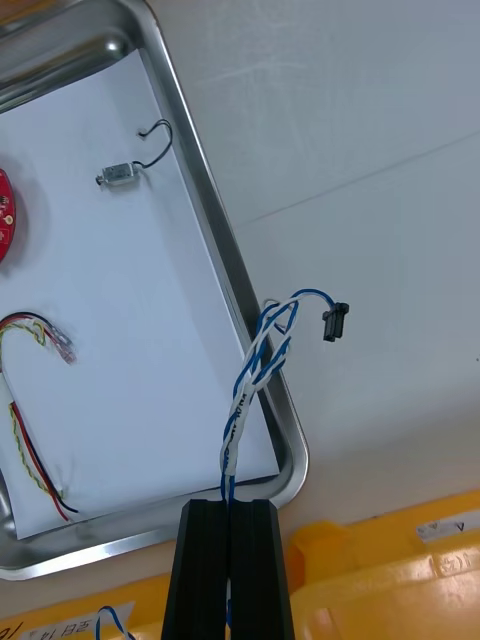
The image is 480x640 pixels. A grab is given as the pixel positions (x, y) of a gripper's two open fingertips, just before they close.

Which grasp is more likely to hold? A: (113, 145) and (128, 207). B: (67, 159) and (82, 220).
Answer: A

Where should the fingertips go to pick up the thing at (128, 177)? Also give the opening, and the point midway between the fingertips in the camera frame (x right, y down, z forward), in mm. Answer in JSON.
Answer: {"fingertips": [[116, 152], [127, 200]], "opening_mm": 33, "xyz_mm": [-74, -98, 268]}

